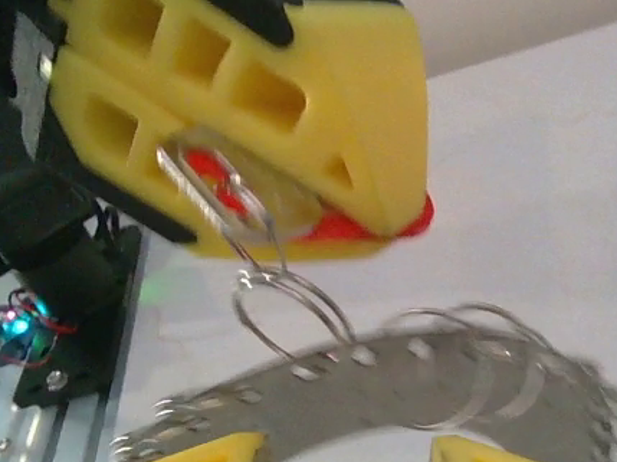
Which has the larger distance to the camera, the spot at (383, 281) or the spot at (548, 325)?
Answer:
the spot at (383, 281)
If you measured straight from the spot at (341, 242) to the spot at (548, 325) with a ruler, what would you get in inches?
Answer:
Just about 11 in.
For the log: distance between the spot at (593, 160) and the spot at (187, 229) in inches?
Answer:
17 in or so.
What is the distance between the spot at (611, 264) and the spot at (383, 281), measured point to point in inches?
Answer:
~6 in
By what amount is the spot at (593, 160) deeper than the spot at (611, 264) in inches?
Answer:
The gap is 4 in.
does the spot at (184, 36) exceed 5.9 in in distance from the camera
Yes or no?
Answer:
no
